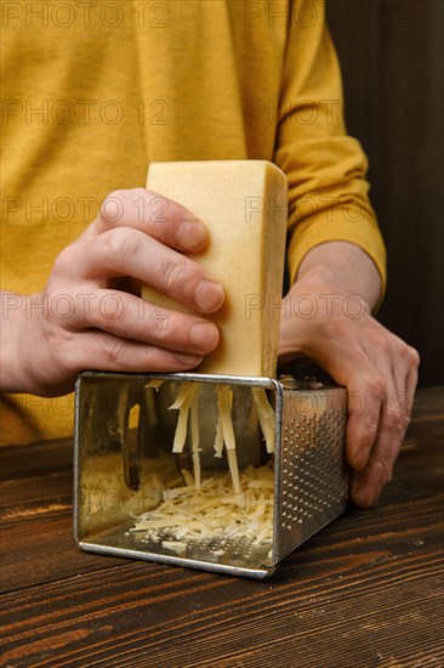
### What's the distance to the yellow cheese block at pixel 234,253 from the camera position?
0.588 meters

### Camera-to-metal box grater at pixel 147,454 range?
0.689 meters

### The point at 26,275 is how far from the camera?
0.867 meters

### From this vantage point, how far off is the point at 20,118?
0.863 meters

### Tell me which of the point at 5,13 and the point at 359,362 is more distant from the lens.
the point at 5,13

